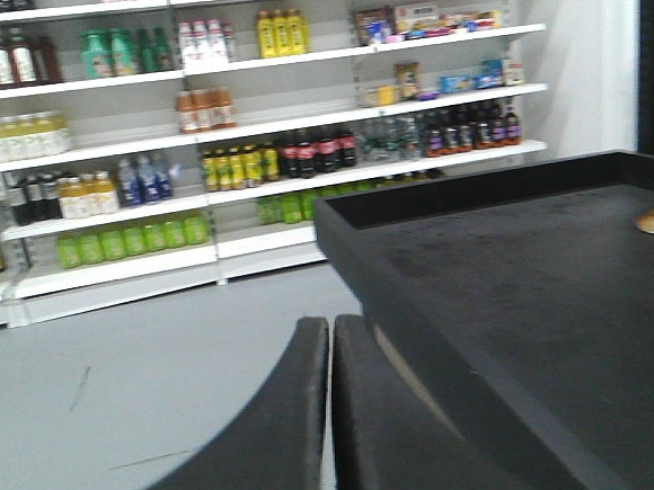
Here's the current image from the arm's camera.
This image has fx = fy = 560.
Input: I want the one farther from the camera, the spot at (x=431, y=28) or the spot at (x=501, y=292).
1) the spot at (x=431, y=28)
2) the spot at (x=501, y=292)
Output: 1)
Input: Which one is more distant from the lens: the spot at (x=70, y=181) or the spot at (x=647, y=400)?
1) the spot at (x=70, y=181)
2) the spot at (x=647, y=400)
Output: 1)
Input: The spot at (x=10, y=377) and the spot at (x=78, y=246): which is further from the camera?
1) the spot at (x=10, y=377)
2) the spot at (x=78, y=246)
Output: 2)
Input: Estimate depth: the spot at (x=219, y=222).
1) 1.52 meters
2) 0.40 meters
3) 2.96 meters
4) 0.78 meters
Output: 3)
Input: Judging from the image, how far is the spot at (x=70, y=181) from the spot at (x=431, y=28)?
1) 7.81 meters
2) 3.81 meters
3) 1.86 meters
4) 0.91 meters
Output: 3)
